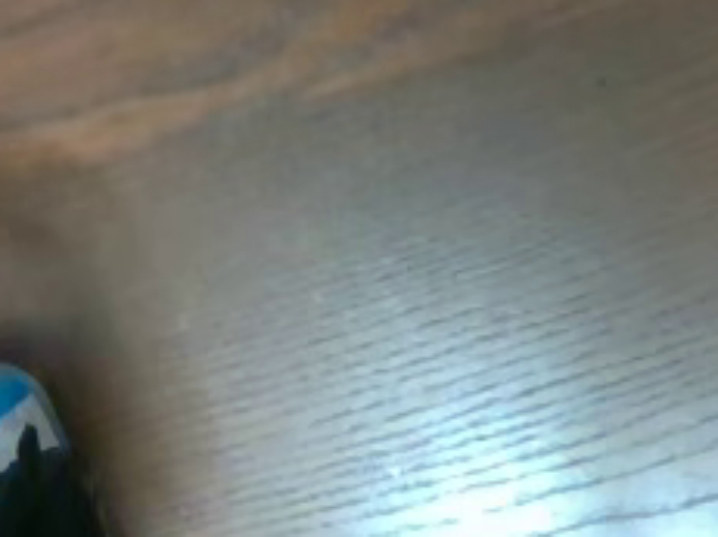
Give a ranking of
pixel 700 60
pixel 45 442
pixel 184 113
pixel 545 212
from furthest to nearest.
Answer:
1. pixel 45 442
2. pixel 184 113
3. pixel 545 212
4. pixel 700 60

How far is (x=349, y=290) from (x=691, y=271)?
0.110 meters

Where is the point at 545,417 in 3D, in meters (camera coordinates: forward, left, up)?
(0.332, -0.061, -0.049)

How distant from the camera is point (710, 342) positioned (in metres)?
0.309

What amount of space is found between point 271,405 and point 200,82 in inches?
4.30

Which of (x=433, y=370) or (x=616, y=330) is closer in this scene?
(x=616, y=330)

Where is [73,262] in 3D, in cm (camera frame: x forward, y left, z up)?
(36.0, 9.0, 0.3)

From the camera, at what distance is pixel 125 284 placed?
1.174 ft

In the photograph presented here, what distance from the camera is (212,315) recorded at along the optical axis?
1.158 feet

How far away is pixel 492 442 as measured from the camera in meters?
0.340

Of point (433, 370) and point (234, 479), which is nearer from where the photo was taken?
point (433, 370)

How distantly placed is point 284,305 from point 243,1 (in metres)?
0.098

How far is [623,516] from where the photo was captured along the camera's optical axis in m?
0.336

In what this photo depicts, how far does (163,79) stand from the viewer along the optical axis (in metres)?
0.332

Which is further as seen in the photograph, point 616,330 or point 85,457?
point 85,457

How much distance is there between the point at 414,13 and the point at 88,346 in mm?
159

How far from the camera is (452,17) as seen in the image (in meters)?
0.300

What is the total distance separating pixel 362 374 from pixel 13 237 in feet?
0.400

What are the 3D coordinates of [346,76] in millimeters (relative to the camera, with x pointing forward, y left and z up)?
(315, 3, 59)

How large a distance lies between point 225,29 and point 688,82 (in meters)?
0.142

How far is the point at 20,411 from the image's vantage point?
14.22 inches

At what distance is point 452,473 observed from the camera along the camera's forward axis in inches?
13.69

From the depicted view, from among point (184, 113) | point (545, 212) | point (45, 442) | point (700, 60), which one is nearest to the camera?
point (700, 60)
